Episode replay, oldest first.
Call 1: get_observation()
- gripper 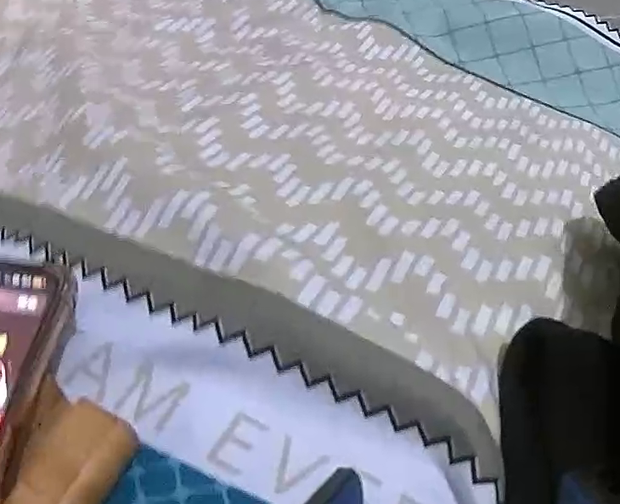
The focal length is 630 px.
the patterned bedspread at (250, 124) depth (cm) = 29.6
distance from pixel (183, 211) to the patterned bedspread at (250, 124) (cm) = 8.1
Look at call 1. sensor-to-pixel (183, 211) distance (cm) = 23.0
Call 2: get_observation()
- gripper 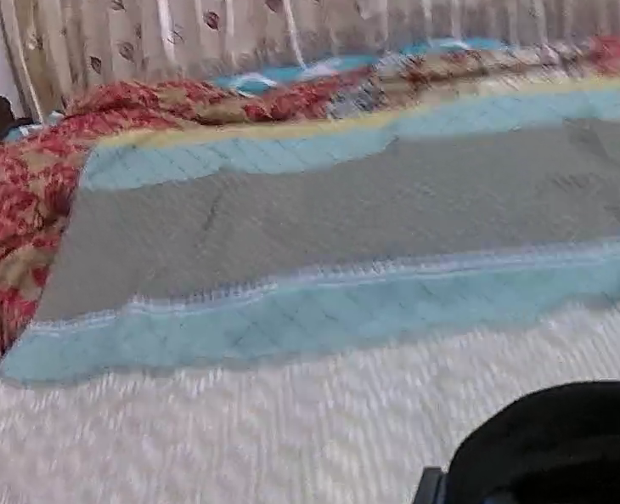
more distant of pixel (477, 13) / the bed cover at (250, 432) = pixel (477, 13)
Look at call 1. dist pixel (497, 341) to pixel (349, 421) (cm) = 6.5
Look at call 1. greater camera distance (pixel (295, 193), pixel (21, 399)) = pixel (295, 193)
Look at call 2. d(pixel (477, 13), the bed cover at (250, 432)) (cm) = 107.3
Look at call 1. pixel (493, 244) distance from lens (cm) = 24.8
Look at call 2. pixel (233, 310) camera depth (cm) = 60.8
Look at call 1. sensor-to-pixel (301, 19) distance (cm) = 39.9
